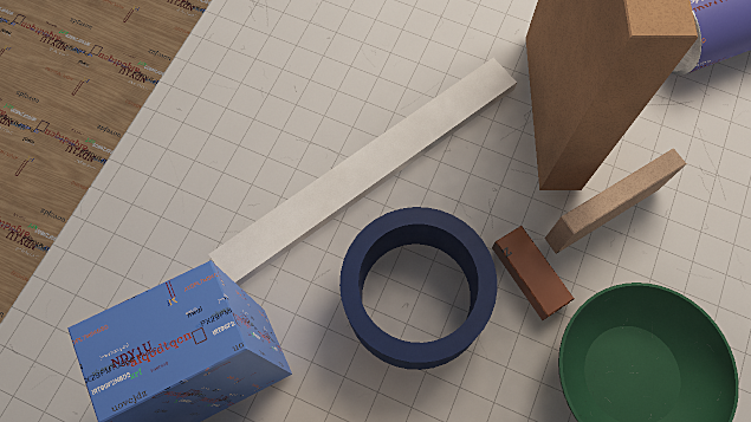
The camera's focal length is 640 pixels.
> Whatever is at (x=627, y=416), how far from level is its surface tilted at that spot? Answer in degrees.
Approx. 1°
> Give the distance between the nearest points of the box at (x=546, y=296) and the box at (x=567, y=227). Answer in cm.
Approx. 1.4 centimeters
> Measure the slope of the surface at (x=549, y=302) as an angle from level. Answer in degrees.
Approx. 0°
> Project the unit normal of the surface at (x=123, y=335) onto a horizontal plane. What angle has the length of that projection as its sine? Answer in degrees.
Approx. 0°
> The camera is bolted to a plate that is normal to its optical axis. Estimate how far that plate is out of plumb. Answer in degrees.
Approx. 71°
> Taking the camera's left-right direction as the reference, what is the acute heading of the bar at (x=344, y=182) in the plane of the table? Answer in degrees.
Approx. 37°
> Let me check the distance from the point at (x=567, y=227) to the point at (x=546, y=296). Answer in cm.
Approx. 5.0 centimeters
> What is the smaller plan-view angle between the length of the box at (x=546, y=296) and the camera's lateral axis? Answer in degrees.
Approx. 59°
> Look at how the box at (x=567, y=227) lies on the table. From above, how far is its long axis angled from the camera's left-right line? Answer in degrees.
Approx. 31°
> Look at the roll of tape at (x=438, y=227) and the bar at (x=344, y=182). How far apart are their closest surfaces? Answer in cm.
Approx. 3.2 centimeters
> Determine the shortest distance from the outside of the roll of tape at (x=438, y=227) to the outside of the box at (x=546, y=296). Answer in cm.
Approx. 1.5 centimeters
